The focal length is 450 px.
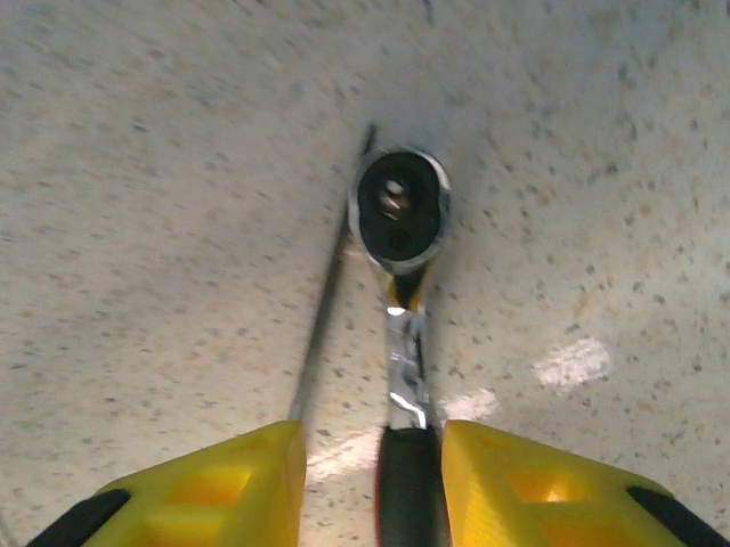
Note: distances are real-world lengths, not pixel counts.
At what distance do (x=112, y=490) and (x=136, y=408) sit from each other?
4.24 inches

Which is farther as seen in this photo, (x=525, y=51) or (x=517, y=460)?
(x=525, y=51)

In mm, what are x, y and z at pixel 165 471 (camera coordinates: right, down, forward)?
(-31, 30, 69)

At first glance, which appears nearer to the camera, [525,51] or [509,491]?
[509,491]

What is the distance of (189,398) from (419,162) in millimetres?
112

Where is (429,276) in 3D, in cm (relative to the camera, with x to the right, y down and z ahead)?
(1.8, 0.0, 12.9)

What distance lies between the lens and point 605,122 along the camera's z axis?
11.8cm

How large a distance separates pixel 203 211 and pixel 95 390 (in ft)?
0.264

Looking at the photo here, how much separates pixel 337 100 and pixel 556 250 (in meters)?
0.076

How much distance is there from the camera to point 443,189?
11.4 centimetres

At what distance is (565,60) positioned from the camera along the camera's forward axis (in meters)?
0.117

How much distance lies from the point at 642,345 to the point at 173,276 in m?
0.146

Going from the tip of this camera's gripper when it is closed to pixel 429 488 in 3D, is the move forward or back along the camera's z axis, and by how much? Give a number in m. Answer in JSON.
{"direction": "forward", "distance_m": 0.038}

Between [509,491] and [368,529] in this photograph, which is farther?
[368,529]

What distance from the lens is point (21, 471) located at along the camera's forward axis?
17.4 cm

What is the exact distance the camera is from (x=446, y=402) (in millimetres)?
141

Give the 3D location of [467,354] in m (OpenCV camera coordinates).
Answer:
(0.031, 0.024, 0.137)

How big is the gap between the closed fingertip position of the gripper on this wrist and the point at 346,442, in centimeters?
6.1

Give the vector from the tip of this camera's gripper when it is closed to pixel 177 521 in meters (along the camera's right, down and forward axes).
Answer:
(-0.026, -0.003, -0.035)

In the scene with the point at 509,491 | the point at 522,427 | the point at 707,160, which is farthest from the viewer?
the point at 522,427

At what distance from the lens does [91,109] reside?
0.138 meters

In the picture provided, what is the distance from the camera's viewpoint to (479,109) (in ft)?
0.401

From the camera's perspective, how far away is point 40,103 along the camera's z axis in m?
0.140

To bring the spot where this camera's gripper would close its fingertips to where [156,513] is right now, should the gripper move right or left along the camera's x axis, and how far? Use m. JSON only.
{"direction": "left", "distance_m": 0.029}

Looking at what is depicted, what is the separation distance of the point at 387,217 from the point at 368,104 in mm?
35

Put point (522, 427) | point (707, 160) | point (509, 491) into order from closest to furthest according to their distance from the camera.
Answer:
point (509, 491), point (707, 160), point (522, 427)

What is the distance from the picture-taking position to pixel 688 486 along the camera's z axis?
135 mm
